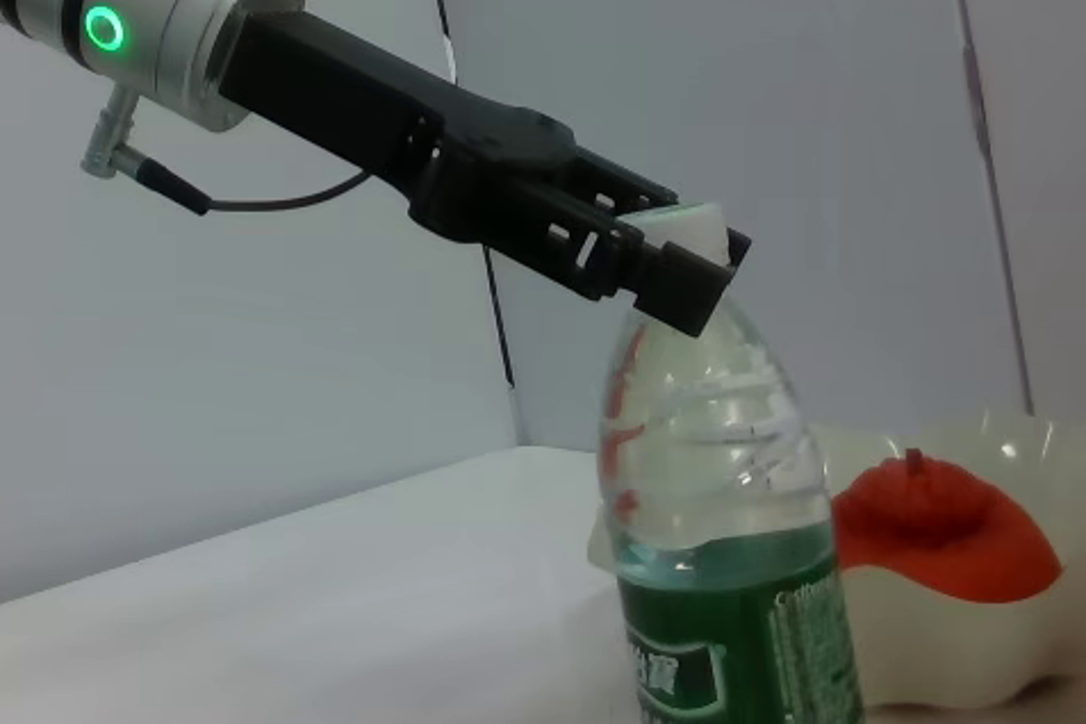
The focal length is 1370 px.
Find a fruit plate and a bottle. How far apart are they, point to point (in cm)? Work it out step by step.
Fruit plate: at (932, 650), depth ≈ 41.4 cm
Bottle: at (718, 520), depth ≈ 35.4 cm
Gap across the image ≈ 9.3 cm
Depth gap = 41.4 − 35.4 = 6.0 cm
Straight-line distance = √(gap across the image² + depth gap²) = √(9.3² + 6.0²) = 11.1 cm
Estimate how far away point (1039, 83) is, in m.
0.585
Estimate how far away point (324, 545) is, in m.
0.788
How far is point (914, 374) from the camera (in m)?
0.670
